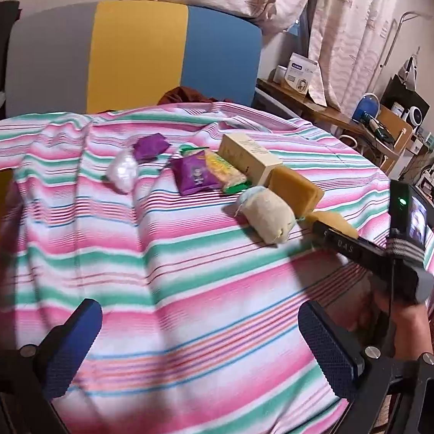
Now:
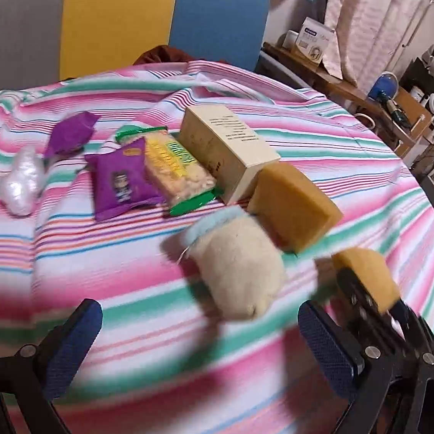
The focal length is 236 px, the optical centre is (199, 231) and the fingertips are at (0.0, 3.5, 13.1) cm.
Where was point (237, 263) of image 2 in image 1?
[270, 208]
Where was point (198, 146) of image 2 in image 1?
[233, 158]
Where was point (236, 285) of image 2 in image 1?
[271, 218]
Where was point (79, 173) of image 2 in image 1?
[163, 169]
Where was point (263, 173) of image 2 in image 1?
[274, 171]
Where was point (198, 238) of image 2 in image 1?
[247, 199]
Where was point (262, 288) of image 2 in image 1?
[284, 220]
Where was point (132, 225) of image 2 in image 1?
[203, 199]
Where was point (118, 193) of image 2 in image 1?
[196, 179]
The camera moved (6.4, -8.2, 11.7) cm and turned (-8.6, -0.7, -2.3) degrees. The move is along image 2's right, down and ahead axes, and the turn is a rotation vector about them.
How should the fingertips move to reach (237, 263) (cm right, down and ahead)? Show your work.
Same point in image 1: (270, 208)
Lens distortion: small
With the camera's turn undone = (270, 208) rotated by (8.6, 0.7, 2.3) degrees = (277, 174)
Disparity in y = 174 - 263 = -89 px
Pixels from centre = 174 - 231 = -57 px
Depth = (focal length * move down - pixels from centre * move ahead) / disparity = (236 * (-8.2) - (-57) * 11.7) / (-89) = (-1935.2 - (-666.9)) / (-89) = -1268.3 / (-89) = 14.3 cm
Right of the camera = (x - centre x) * depth / focal length = (237 - 199) * 14.3 / 236 = 2.3 cm
Down from the camera = (y - centre y) * depth / focal length = (263 - 231) * 14.3 / 236 = 1.9 cm
Offset = (right, down, depth) - fingertips = (2.3, 1.9, 14.3) - (0.0, 3.5, 13.1) = (2.3, -1.6, 1.2) cm
Is that point where the fingertips would close? no
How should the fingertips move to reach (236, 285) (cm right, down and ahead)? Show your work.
Same point in image 1: (271, 218)
Lens distortion: small
With the camera's turn undone = (271, 218) rotated by (8.6, 0.7, 2.3) degrees = (277, 185)
Disparity in y = 185 - 285 = -100 px
Pixels from centre = 185 - 231 = -46 px
Depth = (focal length * move down - pixels from centre * move ahead) / disparity = (236 * (-8.2) - (-46) * 11.7) / (-100) = (-1935.2 - (-538.2)) / (-100) = -1397 / (-100) = 14.0 cm
Right of the camera = (x - centre x) * depth / focal length = (236 - 199) * 14.0 / 236 = 2.2 cm
Down from the camera = (y - centre y) * depth / focal length = (285 - 231) * 14.0 / 236 = 3.2 cm
Offset = (right, down, depth) - fingertips = (2.2, 3.2, 14.0) - (0.0, 3.5, 13.1) = (2.2, -0.3, 0.9) cm
Is that point where the fingertips would close? maybe
